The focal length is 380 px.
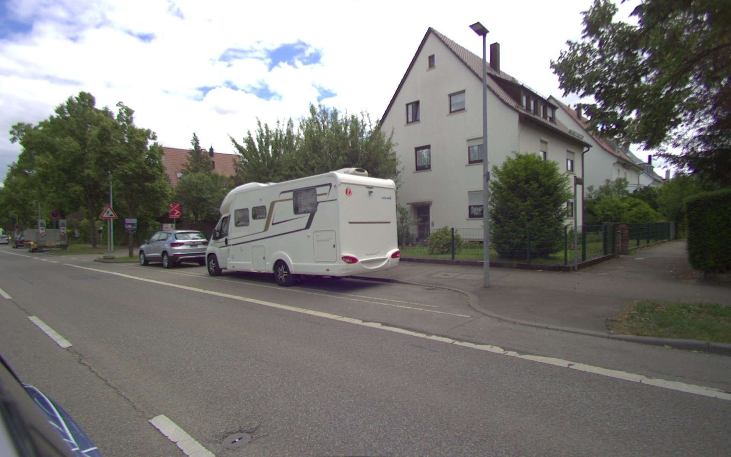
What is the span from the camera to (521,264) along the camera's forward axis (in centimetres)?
1126

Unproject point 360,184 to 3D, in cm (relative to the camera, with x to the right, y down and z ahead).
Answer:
(2, -101, 930)

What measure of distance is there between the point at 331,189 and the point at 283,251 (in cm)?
238

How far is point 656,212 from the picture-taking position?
27534mm

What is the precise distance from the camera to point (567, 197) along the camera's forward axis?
11651mm

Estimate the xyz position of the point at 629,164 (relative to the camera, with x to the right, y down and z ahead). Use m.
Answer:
(24.83, -5.63, 35.04)

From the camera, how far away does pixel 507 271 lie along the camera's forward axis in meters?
10.9

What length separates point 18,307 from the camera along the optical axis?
313 inches

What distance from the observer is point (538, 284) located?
8.88m

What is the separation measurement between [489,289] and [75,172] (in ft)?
117

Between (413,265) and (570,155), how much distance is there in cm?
1677

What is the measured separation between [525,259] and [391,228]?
4728 millimetres

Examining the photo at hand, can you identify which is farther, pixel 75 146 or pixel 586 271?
pixel 75 146

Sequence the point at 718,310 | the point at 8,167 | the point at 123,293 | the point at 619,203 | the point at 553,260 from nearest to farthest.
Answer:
the point at 718,310, the point at 123,293, the point at 553,260, the point at 619,203, the point at 8,167

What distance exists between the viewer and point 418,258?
13.8m

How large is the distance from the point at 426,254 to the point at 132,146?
1646 cm

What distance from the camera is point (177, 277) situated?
13.0m

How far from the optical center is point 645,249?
1712 cm

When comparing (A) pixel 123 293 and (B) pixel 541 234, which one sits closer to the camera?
(A) pixel 123 293

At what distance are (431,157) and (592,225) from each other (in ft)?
35.7

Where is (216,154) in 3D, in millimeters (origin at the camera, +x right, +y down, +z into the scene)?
(-20918, -10222, 55222)

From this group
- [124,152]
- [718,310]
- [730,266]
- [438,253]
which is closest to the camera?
[718,310]

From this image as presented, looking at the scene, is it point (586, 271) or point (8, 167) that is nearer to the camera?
point (586, 271)
